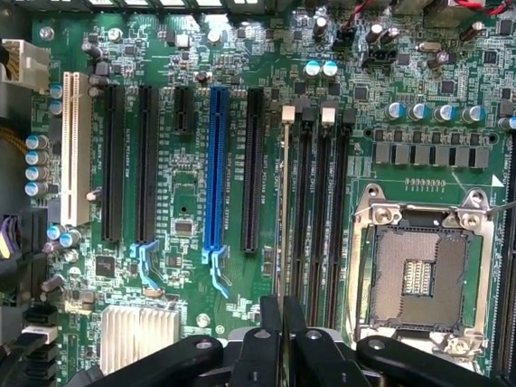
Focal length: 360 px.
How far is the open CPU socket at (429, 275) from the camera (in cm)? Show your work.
Physical size: about 7.7 cm
Edge pixels: (350, 271), (489, 279)
Apparent size = sqrt((489 - 350)^2 + (279 - 271)^2) = 139 px
Depth = focal length * physical size / apparent size = 360 * 7.7 / 139 = 19.9 cm
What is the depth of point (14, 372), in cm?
19.8
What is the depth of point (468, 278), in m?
0.197
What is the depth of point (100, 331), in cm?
21.9
